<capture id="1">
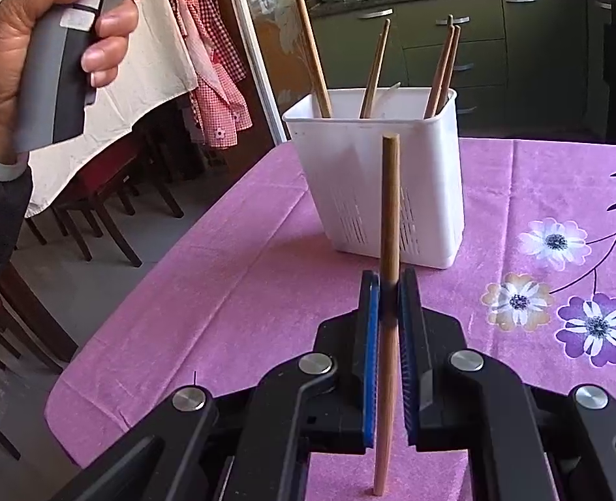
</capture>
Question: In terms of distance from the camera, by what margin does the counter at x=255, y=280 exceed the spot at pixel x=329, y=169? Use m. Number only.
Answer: 0.091

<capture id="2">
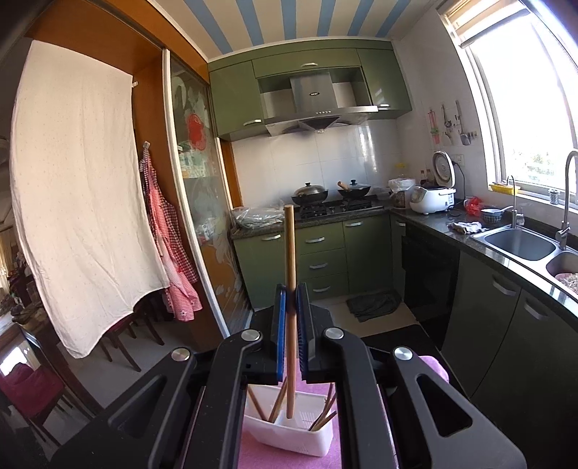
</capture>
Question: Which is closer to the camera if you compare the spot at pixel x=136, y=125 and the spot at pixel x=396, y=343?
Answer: spot at pixel x=136, y=125

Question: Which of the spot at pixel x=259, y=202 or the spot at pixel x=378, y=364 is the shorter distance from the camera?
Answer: spot at pixel x=378, y=364

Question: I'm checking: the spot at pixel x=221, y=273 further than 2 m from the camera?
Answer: no

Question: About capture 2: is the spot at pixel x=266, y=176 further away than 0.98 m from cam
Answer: yes

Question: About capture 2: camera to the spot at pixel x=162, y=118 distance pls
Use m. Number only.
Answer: 1.003

